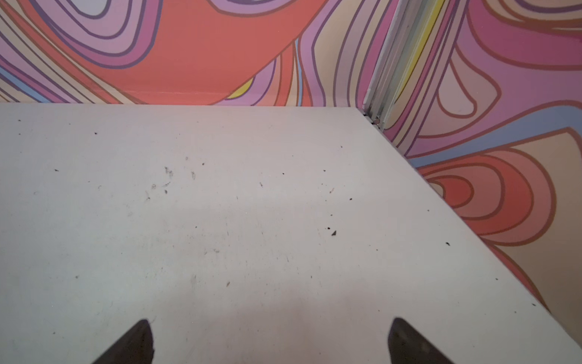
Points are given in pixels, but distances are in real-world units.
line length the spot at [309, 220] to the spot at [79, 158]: 253 mm
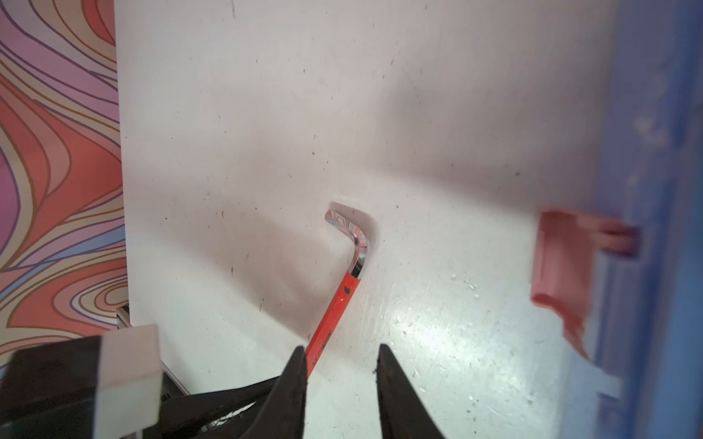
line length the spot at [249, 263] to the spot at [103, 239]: 429 mm
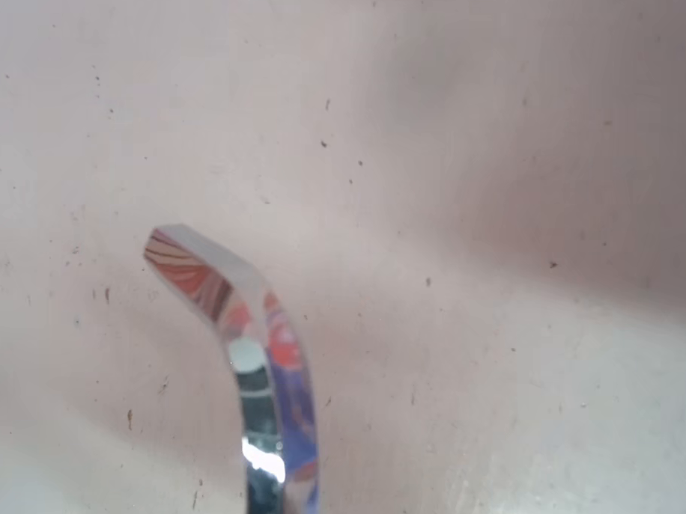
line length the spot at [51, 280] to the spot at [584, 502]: 281 mm
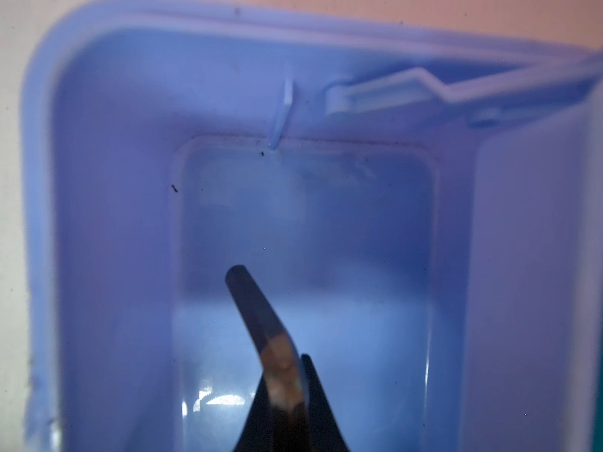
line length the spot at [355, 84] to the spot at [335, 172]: 62 mm
